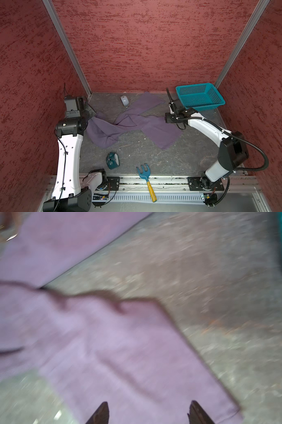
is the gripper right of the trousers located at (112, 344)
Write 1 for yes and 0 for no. 1
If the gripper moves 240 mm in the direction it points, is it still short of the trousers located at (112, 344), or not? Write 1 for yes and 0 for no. 0
